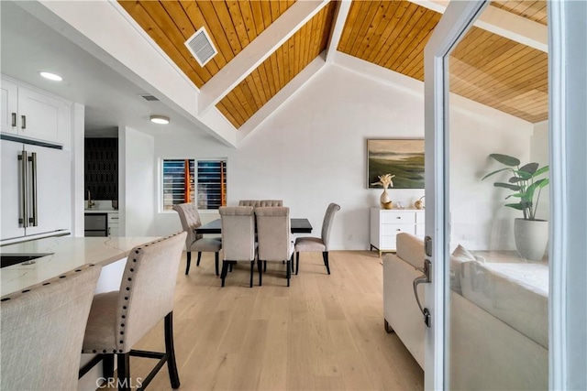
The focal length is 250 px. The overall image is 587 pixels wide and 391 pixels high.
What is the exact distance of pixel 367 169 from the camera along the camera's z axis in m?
4.88

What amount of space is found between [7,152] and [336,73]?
4759 millimetres

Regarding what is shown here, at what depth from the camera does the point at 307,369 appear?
168 cm

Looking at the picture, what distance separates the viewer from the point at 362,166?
16.1 ft

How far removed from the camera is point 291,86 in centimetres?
452

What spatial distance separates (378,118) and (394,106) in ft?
1.30

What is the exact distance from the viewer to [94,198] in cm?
475

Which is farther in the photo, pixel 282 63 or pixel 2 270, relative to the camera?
pixel 282 63

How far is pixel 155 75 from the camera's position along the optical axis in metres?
2.02

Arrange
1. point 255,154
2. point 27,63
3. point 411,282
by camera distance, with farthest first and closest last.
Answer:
point 255,154
point 27,63
point 411,282

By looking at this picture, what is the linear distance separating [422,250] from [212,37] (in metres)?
2.42

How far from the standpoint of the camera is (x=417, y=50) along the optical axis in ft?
12.4

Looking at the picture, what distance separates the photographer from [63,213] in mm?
2812

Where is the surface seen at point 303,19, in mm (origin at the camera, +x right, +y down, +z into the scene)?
(100, -1833, 2594)

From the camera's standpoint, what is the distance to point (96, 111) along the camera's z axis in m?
3.38

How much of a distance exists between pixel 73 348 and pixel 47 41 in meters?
2.17

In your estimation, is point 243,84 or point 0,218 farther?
point 243,84

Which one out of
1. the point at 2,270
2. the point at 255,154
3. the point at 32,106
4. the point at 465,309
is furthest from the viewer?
the point at 255,154

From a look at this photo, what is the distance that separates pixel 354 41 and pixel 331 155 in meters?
1.94

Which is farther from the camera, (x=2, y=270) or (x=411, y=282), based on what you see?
(x=411, y=282)

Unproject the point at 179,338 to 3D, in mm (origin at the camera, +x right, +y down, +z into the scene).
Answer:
(-931, 1166, 2031)

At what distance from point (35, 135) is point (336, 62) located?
459cm

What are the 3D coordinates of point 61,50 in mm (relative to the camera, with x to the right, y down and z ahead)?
(-1788, -1119, 1924)
